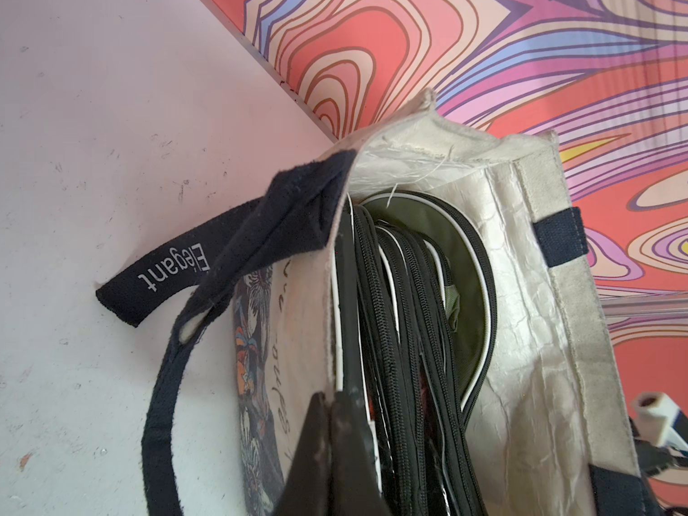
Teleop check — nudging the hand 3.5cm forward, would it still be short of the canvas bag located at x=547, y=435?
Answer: Yes.
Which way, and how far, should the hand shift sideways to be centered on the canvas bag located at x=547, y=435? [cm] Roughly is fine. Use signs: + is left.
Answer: -18
